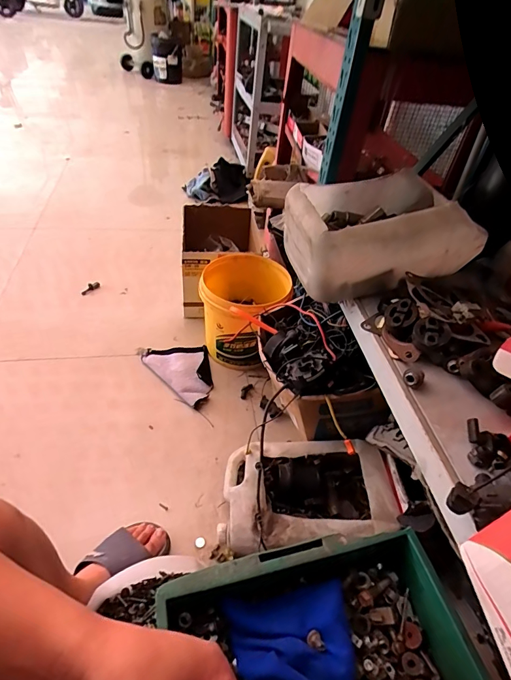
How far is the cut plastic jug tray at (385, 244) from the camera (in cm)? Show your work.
Opposite edges: (287, 257), (487, 231)
True size ≈ 39.5 cm
Size in the image = √((487 − 287)² + (257 − 231)²) = 202 px
Focal length ≈ 390 px
Depth = focal length × true size / size in the image = 390 × 39.5 / 202 = 76.3 cm
